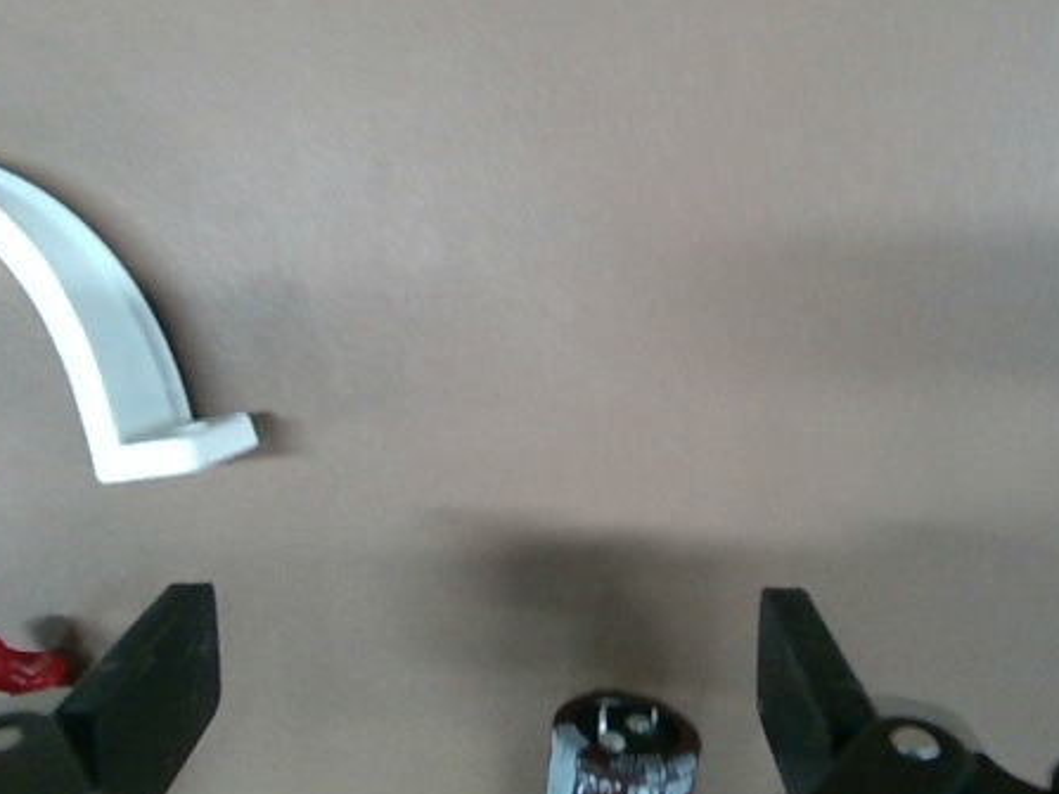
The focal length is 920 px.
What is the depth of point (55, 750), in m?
0.103
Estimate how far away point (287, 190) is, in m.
0.210
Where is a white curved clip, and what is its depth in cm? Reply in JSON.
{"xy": [43, 283], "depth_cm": 19.5}
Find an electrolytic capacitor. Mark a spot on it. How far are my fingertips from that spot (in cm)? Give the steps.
Where the fingertips would meet: pixel (487, 637), depth ≈ 16.4 cm
Electrolytic capacitor: pixel (624, 778), depth ≈ 17.2 cm
Forward = object depth − fingertip depth = 17.2 − 16.4 = 0.8 cm
Right of the fingertips ≈ 2.5 cm
Down from the fingertips ≈ 3.0 cm
Total distance = √(forward² + right² + down²) = √(0.8² + 2.5² + 3.0²) = 4.0 cm
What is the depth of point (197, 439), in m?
0.193
